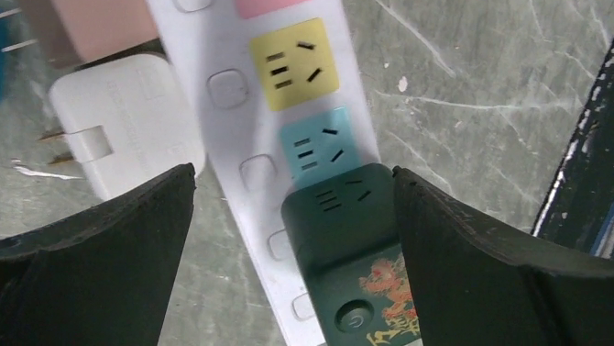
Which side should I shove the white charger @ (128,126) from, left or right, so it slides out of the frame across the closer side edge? right
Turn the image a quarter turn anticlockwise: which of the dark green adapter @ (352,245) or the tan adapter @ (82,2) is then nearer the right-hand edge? the dark green adapter
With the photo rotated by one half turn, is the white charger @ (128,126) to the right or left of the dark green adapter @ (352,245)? right
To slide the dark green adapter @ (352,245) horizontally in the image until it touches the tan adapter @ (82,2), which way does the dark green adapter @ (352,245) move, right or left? left
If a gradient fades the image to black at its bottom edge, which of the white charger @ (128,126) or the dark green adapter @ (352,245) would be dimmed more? the dark green adapter
